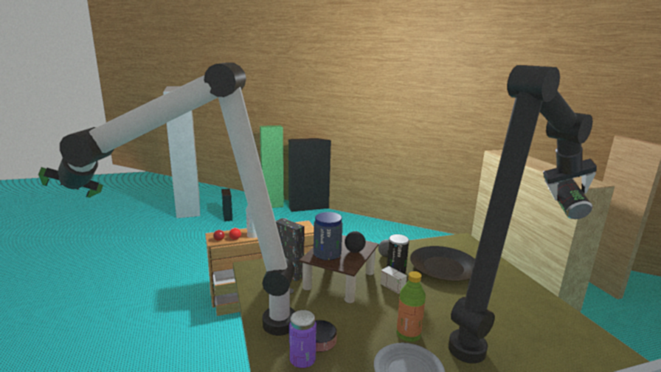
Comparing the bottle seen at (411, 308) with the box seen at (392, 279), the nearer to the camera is the bottle.
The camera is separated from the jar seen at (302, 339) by 91 cm.
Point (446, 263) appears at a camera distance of 141 cm.
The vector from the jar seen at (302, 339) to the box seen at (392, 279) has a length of 42 cm.
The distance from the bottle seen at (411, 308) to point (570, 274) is 169 cm.
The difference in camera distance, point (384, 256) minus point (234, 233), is -111 cm.
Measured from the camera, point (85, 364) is 214 cm away.
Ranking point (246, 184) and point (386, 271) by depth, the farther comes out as point (386, 271).
